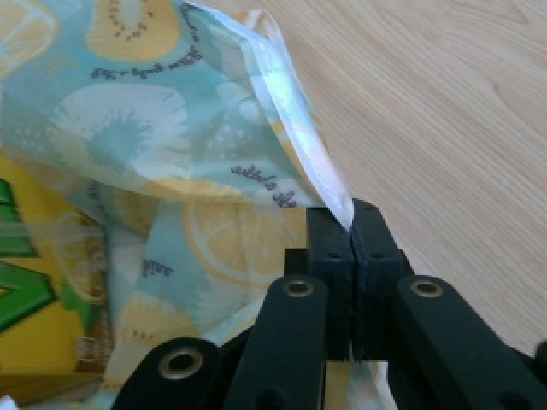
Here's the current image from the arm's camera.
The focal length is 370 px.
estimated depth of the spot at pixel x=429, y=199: 15.5 cm.
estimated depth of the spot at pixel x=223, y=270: 13.1 cm.
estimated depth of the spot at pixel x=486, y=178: 15.5 cm.
